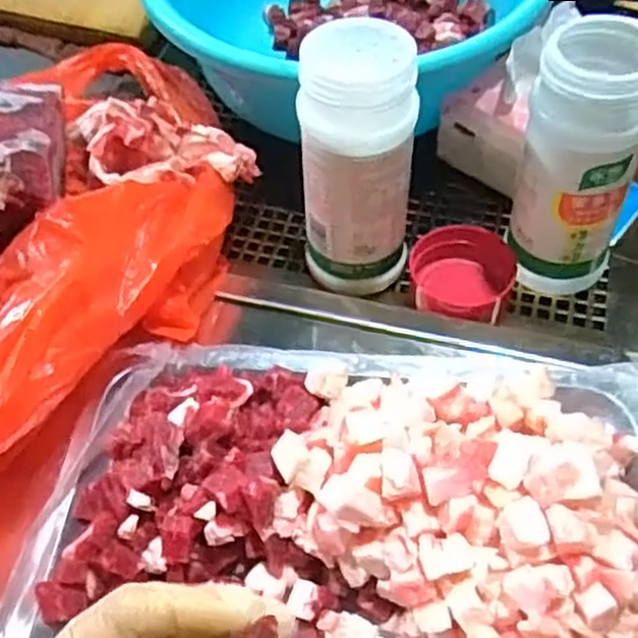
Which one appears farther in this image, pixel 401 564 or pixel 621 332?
pixel 621 332

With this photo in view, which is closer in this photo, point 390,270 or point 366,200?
point 366,200

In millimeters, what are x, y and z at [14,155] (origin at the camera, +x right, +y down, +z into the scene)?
(-171, -92, 416)

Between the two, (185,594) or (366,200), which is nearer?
(185,594)

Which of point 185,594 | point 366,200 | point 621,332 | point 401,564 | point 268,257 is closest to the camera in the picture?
point 185,594

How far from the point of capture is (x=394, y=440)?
337 millimetres

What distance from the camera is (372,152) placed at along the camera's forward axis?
0.388m

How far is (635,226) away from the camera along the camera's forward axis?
0.493 m

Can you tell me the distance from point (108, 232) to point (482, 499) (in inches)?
9.40

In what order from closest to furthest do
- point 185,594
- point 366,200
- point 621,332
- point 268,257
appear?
point 185,594
point 366,200
point 621,332
point 268,257

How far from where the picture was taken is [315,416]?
38.5 centimetres

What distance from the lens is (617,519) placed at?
32.1 centimetres

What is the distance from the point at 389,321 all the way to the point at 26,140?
234 mm

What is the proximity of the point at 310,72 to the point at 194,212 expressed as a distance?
109 millimetres

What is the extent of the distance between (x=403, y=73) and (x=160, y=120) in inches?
6.86

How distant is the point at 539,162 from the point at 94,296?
9.93 inches

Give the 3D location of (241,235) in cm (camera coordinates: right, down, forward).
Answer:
(-5.4, -5.8, 51.5)

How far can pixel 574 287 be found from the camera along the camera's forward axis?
0.470m

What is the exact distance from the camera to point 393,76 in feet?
1.211

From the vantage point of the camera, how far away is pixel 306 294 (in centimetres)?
45.7

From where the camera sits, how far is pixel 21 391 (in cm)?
36.5

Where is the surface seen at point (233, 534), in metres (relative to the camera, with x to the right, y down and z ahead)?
(-0.039, 0.098, 0.335)

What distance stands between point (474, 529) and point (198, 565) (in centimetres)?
13.1
